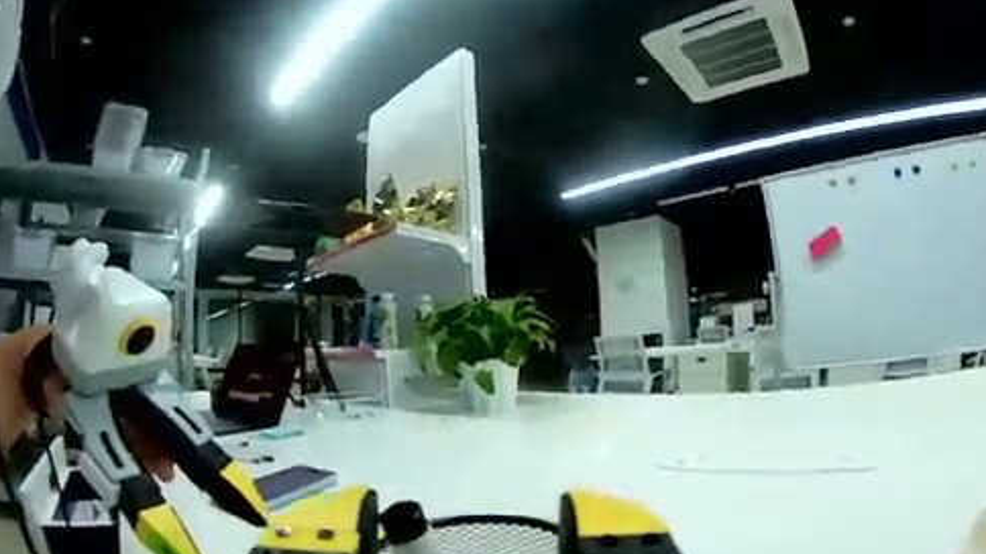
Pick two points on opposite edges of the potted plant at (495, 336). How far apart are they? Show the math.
Real size ≈ 29.7 cm
Opposite edges: (453, 376), (534, 302)
Size in the image = sqrt((534 - 453)^2 + (376 - 302)^2) = 110 px
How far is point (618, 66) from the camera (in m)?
2.579
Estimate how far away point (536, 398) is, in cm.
131.0
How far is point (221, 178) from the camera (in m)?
3.904
